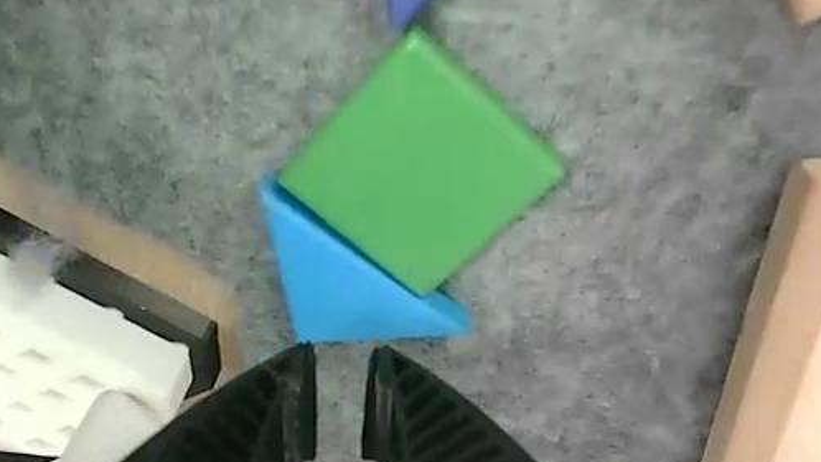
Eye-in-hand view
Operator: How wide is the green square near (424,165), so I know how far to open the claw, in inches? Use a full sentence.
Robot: To fit around the green square near (424,165), the fingers should spread 1.4 in.
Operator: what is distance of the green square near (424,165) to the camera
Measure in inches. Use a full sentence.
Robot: Measured from the camera, the green square near (424,165) is 5.0 in away.
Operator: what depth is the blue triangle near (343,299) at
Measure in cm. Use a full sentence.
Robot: The blue triangle near (343,299) lies at roughly 14.2 cm from the camera.
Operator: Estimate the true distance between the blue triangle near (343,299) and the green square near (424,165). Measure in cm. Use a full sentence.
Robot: From the blue triangle near (343,299) to the green square near (424,165) it is 3.1 cm.
